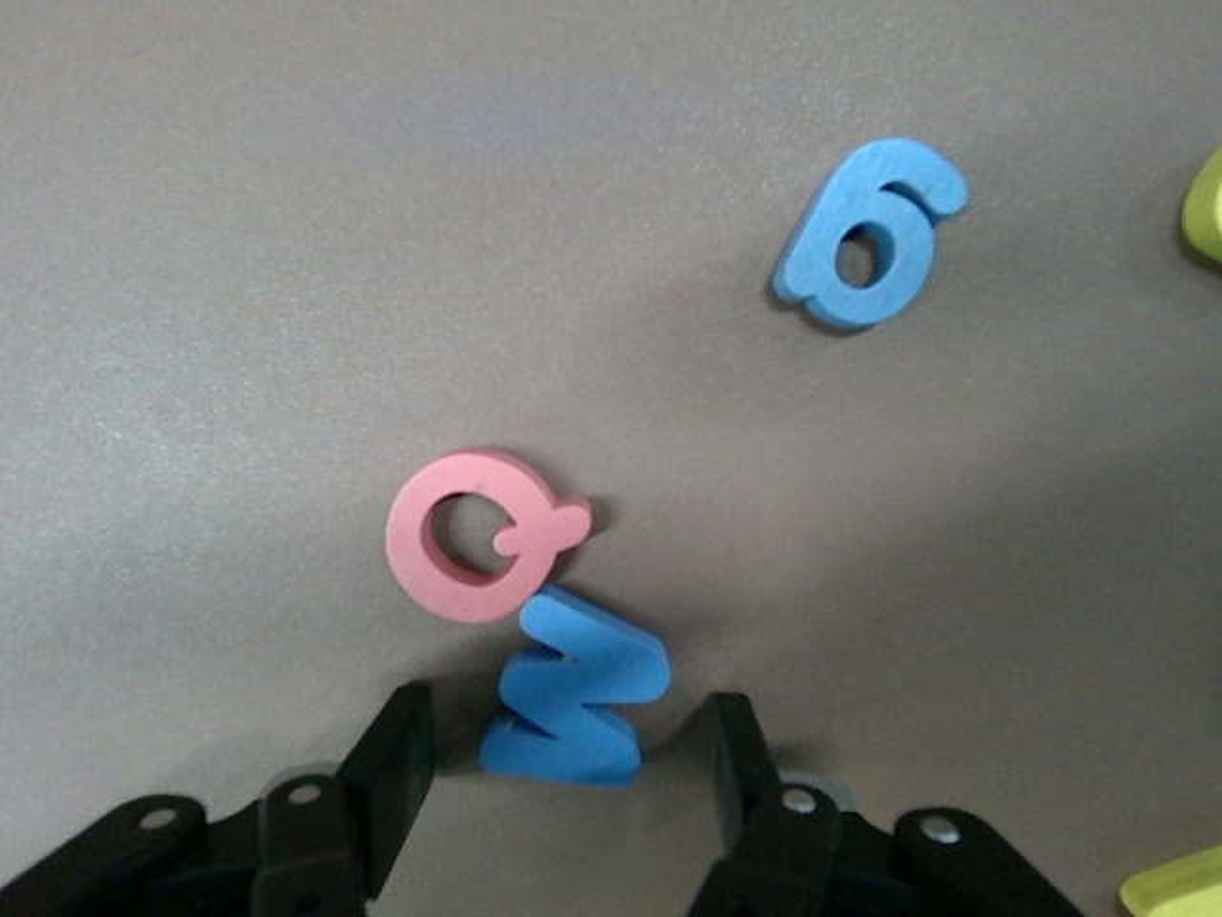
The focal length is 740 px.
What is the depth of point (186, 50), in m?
0.133
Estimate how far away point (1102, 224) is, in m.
0.135
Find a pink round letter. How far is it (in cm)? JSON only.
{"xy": [545, 526], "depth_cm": 13.8}
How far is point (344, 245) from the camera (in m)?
0.138
